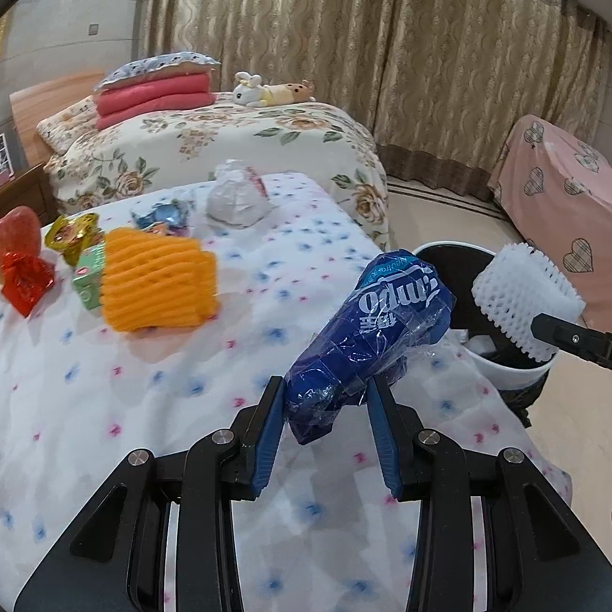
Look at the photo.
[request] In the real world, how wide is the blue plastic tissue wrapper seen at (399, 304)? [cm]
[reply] 4.2 centimetres
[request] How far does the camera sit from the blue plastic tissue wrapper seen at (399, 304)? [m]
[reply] 0.124 metres
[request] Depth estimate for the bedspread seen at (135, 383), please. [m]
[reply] 0.147 metres
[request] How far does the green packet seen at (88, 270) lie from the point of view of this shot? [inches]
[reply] 6.8 inches
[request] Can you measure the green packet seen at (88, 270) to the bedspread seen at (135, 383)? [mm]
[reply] 107 millimetres
